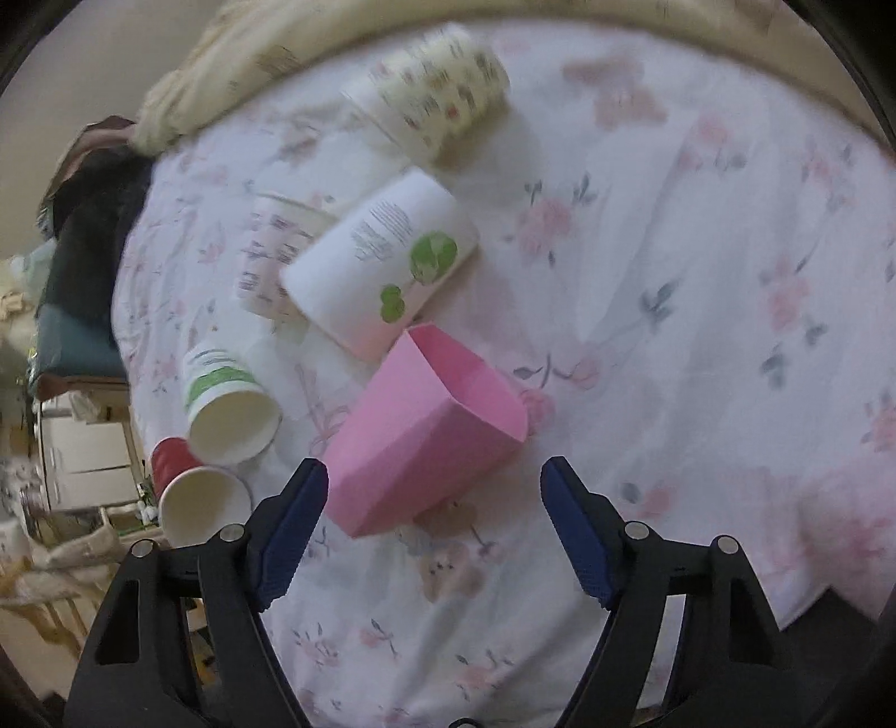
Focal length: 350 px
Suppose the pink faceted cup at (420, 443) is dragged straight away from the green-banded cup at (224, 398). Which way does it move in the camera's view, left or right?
Right.
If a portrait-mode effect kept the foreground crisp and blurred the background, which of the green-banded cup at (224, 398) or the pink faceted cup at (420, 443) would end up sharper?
The pink faceted cup.
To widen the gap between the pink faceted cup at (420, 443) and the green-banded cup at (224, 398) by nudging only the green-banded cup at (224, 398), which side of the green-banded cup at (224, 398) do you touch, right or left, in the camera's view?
Right.
